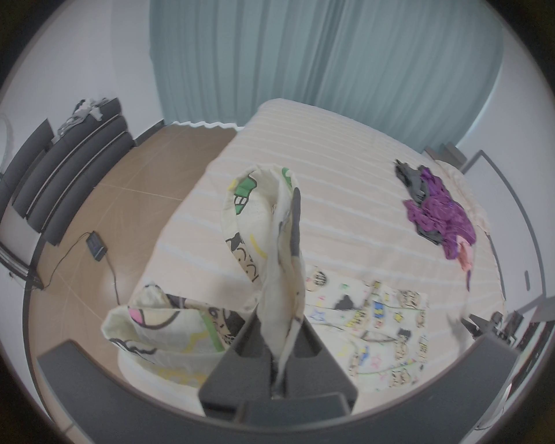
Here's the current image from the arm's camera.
The z-distance from the camera to the point at [324, 251] is 30.3 cm.
The depth at the point at [338, 290] is 25.5 cm.
Of the point at [356, 138] and the point at [161, 201], the one in front from the camera's view is the point at [356, 138].
The distance between the lens and the point at [174, 195] is 86.1 cm.
Checking the point at [301, 98] against the point at [205, 121], the one with less depth is the point at [301, 98].
